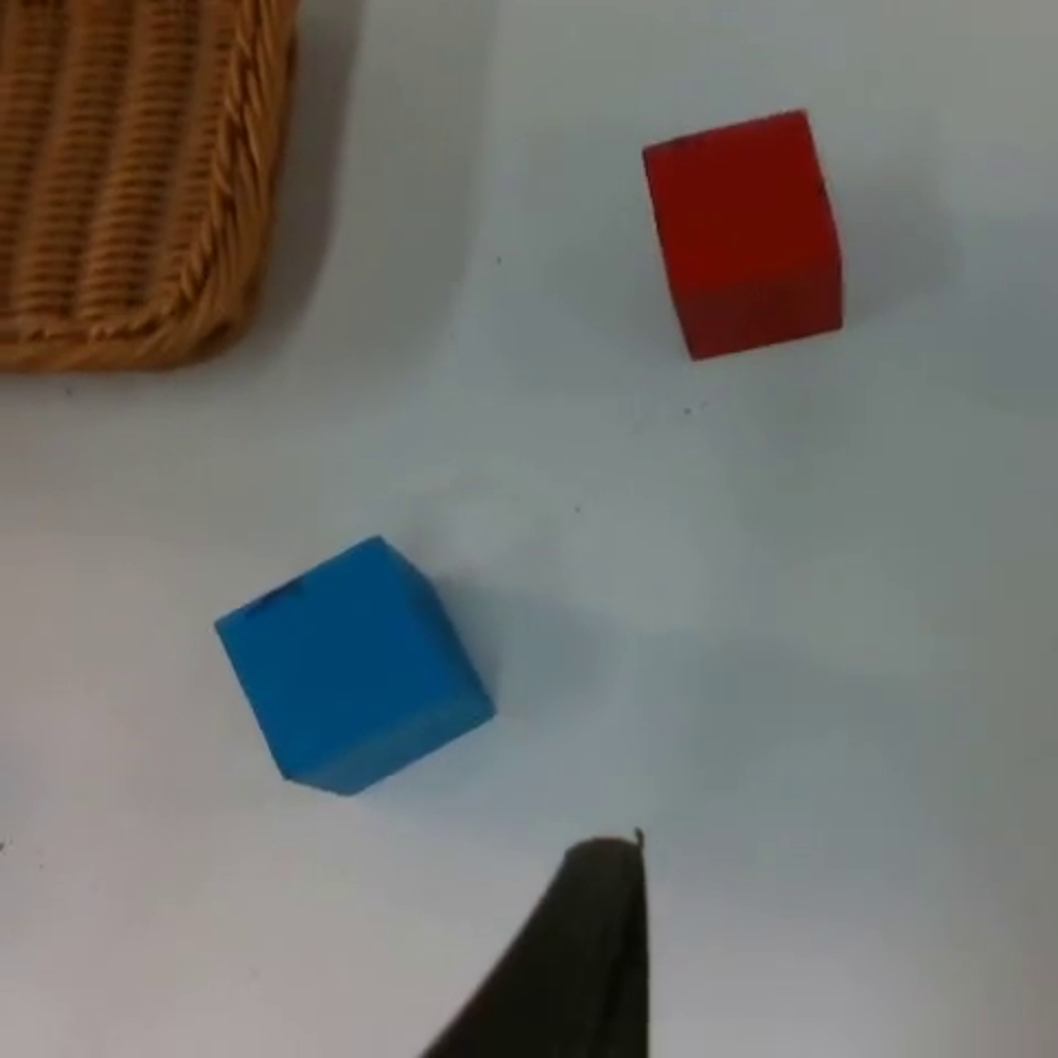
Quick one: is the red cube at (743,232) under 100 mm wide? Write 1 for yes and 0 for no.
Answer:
1
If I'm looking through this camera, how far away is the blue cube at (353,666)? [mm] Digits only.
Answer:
351
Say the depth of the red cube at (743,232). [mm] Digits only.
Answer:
374
